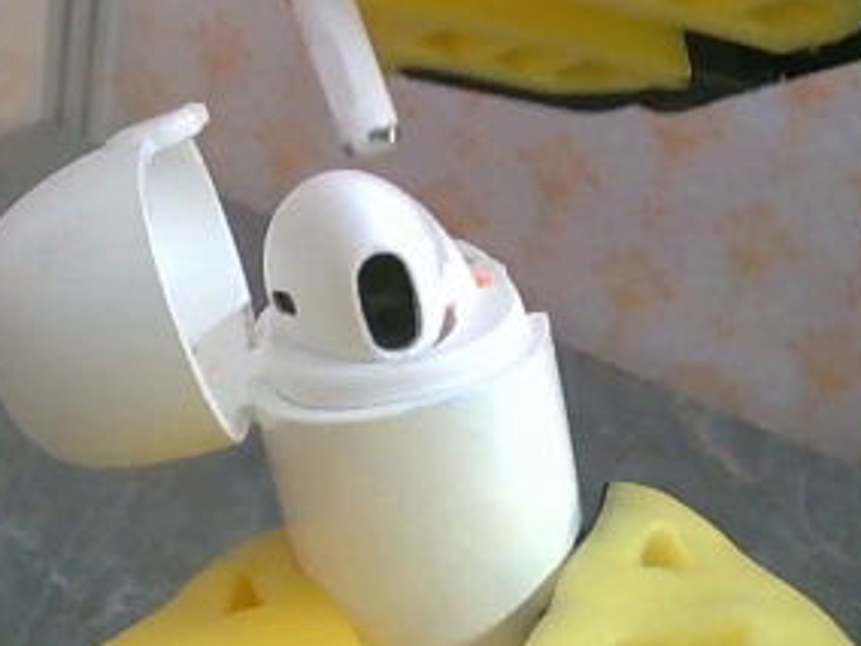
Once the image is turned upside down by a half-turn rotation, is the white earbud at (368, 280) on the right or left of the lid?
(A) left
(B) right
(A)
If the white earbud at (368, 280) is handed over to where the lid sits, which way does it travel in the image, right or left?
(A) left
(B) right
(A)
